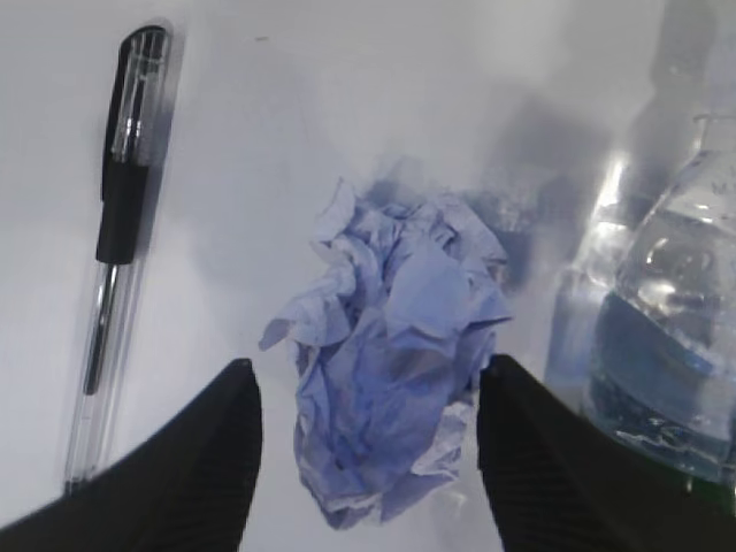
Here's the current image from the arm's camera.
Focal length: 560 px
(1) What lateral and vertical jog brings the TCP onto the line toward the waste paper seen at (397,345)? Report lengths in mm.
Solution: Right 7 millimetres, up 4 millimetres
